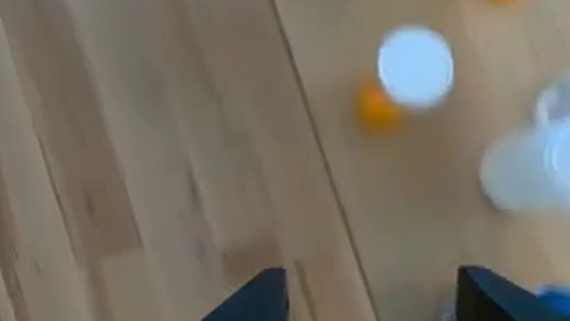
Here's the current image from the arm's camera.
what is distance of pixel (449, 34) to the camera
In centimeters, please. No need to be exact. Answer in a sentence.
The camera is separated from pixel (449, 34) by 27cm.
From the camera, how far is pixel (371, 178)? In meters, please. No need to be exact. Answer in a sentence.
The range from the camera to pixel (371, 178) is 0.26m.
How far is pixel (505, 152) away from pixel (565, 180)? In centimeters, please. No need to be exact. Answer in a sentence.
Pixel (505, 152) and pixel (565, 180) sit about 4cm from each other.
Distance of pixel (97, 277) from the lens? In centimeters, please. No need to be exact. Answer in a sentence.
The range from the camera to pixel (97, 277) is 39cm.
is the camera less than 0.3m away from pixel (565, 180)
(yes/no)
yes
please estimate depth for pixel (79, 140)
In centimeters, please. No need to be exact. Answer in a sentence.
From the viewpoint of this photo, pixel (79, 140) is 40cm away.
